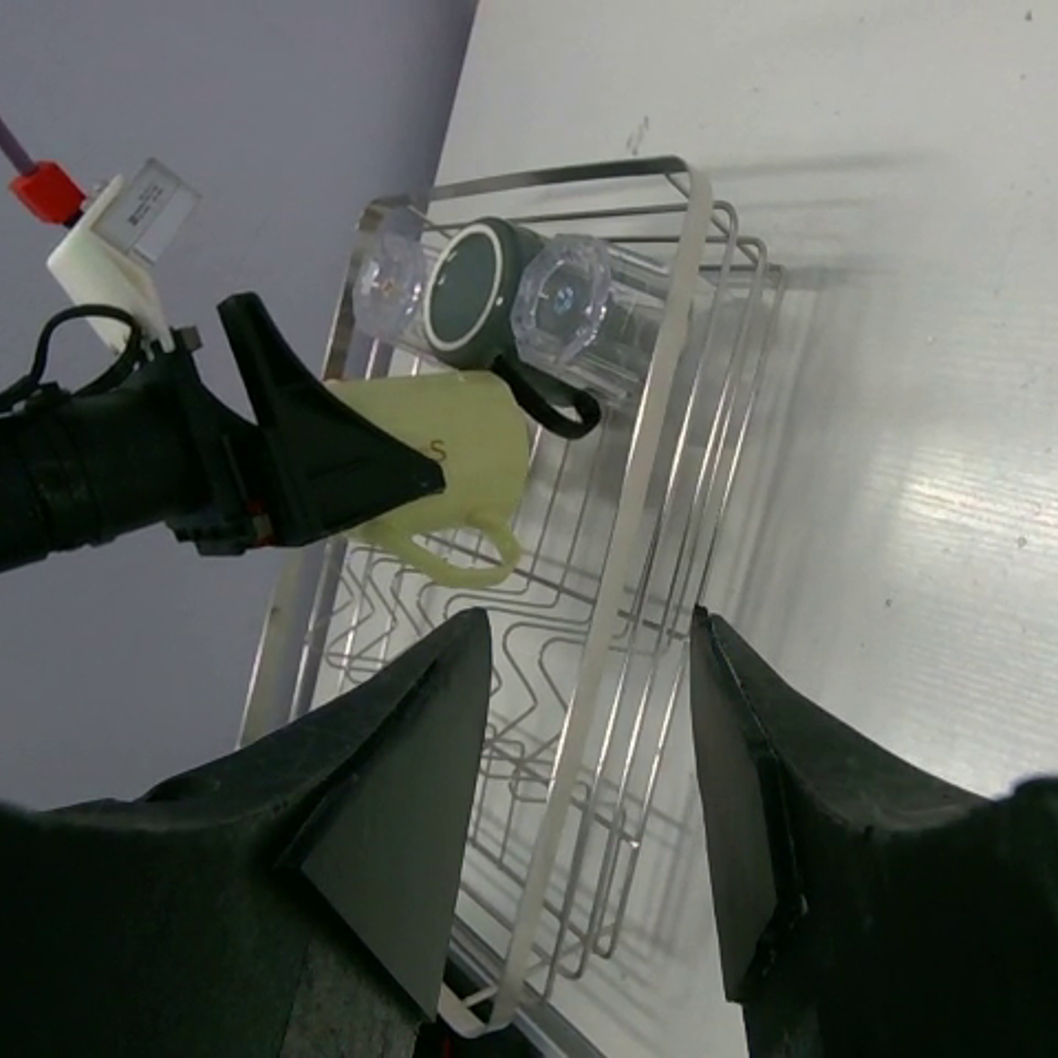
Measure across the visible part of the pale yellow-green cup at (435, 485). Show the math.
Real size ~ 10.5 cm
Opposite edges: (425, 375), (444, 584)
Size in pixels = sqrt((444 - 425)**2 + (584 - 375)**2) = 210 px
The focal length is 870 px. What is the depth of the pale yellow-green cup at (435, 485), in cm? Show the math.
Depth = focal length * real size / size in pixels = 870 * 10.5 / 210 = 43.5 cm
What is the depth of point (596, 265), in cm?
39.2
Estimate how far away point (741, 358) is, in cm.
47.0
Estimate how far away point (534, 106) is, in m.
0.646
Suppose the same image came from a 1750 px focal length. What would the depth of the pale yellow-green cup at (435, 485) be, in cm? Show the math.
Depth = focal length * real size / size in pixels = 1750 * 10.5 / 210 = 87.5 cm
